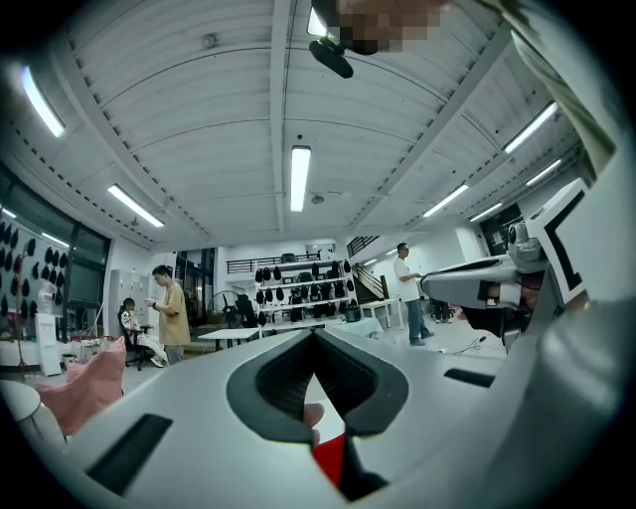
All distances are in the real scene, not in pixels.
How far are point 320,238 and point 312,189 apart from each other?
1646mm

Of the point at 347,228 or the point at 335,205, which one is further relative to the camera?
the point at 347,228

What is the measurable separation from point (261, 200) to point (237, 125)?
1314 mm

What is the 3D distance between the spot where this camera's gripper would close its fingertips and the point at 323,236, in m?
3.853

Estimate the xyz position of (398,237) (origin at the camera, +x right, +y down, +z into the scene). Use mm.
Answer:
(2644, -551, 4329)

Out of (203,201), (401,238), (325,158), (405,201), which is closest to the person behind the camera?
(325,158)

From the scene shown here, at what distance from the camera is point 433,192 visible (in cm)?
248.4

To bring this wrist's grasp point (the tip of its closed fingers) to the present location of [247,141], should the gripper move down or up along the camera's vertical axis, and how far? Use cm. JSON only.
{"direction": "up", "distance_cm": 135.1}

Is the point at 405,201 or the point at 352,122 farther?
the point at 405,201

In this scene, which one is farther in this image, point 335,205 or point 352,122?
point 335,205

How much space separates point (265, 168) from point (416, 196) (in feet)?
9.443

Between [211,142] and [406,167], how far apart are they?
8.681 ft

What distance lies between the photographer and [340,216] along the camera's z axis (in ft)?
10.628

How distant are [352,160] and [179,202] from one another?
2.902 m

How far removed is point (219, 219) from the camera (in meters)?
2.723

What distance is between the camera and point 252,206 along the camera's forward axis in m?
2.537

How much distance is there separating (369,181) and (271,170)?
5.035 feet

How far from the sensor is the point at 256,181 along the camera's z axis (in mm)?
2011

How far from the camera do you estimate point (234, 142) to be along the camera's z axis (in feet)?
4.462

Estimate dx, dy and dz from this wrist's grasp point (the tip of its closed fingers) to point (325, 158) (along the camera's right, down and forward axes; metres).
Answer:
(0.133, -1.329, 1.674)

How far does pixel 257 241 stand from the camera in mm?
3590

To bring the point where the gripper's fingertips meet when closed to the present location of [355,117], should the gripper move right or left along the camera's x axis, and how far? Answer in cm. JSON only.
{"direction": "right", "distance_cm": 42.8}

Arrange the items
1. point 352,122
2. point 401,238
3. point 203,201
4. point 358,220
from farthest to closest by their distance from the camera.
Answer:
point 401,238, point 358,220, point 203,201, point 352,122

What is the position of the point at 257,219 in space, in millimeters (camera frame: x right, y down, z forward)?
(-1181, -737, 2956)

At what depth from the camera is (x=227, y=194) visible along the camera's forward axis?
213.6 cm

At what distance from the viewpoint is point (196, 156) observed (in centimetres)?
137.1

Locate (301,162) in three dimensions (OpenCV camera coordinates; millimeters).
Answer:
(-138, -965, 1420)
